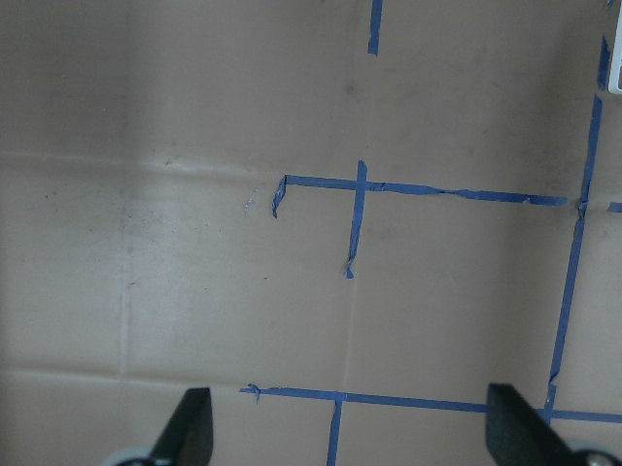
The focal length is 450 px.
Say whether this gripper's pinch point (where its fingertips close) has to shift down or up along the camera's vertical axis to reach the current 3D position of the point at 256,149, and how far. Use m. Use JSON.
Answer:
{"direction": "up", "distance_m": 0.146}

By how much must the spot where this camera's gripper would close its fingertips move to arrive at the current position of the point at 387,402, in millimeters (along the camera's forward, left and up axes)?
(358, -73, -137)

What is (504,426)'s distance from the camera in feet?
0.43

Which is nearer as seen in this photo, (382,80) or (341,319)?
(382,80)

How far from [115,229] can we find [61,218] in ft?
0.20

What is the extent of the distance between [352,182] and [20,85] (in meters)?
0.36

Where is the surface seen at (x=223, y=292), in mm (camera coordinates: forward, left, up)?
(503, 100, -66)

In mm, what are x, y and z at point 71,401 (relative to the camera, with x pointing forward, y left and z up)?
(524, 281, -196)

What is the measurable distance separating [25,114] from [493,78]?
0.49m

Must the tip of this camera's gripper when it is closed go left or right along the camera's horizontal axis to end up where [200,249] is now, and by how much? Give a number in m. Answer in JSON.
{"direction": "left", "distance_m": 0.135}

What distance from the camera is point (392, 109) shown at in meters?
0.47

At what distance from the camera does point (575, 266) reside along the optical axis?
0.49m

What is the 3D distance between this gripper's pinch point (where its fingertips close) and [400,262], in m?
0.35

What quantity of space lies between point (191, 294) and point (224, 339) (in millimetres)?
63

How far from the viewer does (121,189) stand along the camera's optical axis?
0.49 meters

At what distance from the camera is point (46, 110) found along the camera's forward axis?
47.7 centimetres

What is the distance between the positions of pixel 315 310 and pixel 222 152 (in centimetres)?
20.0

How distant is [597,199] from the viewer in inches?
19.03

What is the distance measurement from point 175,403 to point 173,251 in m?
0.18

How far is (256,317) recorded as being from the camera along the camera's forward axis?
0.51 meters

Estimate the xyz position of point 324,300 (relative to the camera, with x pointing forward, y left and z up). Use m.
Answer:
(0.503, -0.012, -0.075)

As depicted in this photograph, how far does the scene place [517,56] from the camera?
1.523 feet

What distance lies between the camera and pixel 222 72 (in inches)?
18.51

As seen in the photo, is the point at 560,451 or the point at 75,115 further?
the point at 75,115
